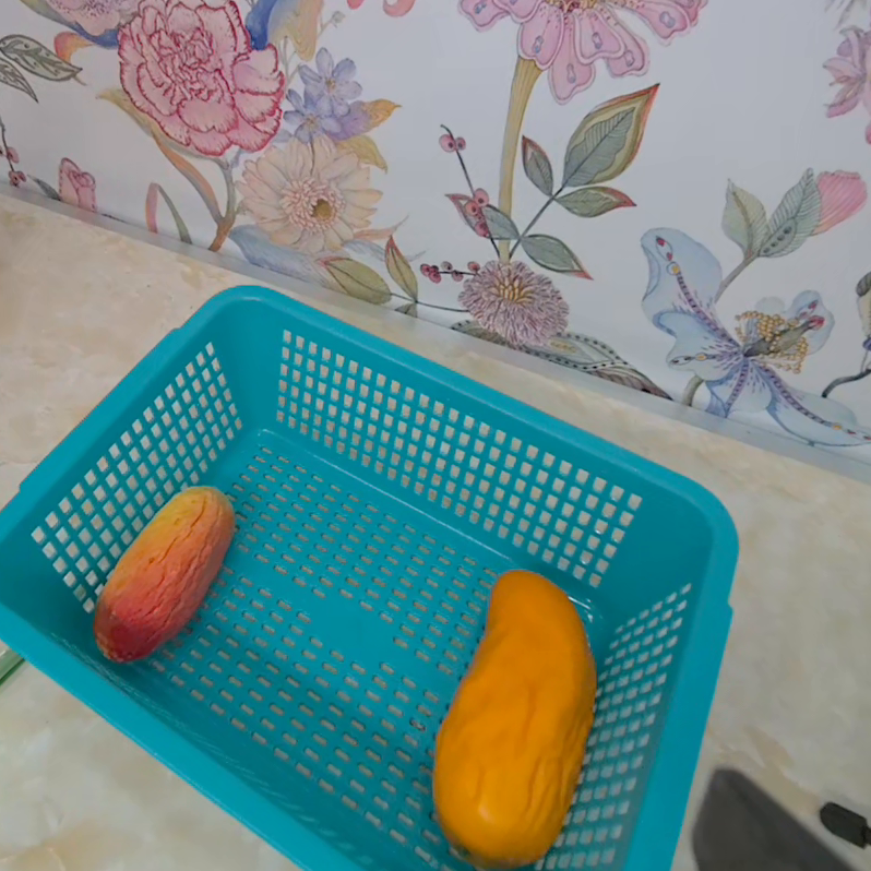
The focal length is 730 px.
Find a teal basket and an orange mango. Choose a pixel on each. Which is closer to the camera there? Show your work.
Teal basket: pixel (401, 484), depth ≈ 51.9 cm
Orange mango: pixel (160, 580), depth ≈ 43.2 cm
Comparison: 43.2 < 51.9
Answer: orange mango
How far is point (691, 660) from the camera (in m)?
0.353
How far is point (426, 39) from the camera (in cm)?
49.3
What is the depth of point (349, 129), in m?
0.562
